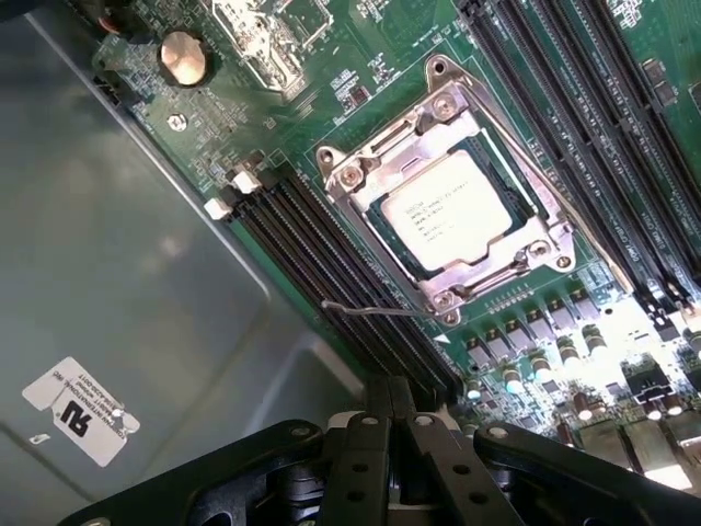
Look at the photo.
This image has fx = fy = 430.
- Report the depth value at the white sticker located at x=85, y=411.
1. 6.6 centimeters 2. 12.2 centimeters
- 2
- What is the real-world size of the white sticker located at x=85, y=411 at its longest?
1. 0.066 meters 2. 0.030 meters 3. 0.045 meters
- 2
